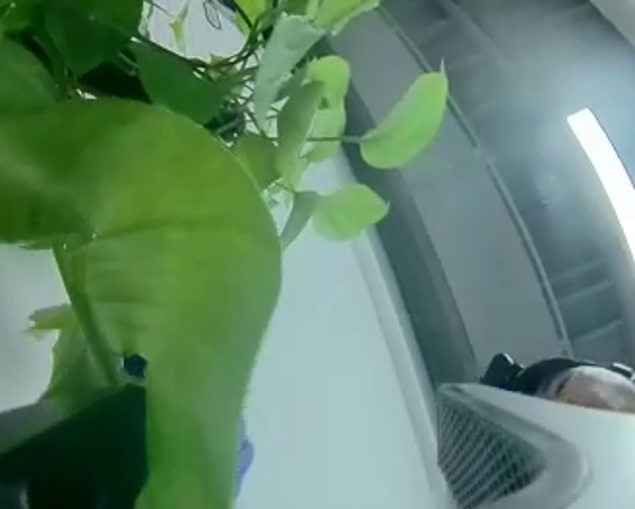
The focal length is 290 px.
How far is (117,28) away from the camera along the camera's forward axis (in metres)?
0.197

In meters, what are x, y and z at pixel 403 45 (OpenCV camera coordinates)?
(0.734, -1.722, 2.076)

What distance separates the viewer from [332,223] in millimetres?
442

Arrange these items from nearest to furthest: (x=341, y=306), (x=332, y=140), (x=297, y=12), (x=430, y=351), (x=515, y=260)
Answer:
(x=297, y=12) → (x=332, y=140) → (x=341, y=306) → (x=515, y=260) → (x=430, y=351)

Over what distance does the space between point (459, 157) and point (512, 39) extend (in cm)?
138.4

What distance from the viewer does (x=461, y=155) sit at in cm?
184.0

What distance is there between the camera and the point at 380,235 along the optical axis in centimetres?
234.0

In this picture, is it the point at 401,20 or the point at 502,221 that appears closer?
the point at 502,221

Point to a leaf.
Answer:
[161,339]

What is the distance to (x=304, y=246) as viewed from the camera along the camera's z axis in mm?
1233

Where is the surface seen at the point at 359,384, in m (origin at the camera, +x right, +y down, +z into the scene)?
(0.176, 0.536, 1.151)

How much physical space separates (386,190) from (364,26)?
1.555 meters

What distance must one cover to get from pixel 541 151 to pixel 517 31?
1.165 meters

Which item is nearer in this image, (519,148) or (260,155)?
(260,155)

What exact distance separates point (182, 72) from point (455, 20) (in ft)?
10.189

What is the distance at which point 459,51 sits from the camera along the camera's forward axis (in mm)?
2152

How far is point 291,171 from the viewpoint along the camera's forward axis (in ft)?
0.941

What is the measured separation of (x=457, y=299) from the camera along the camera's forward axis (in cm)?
180.8
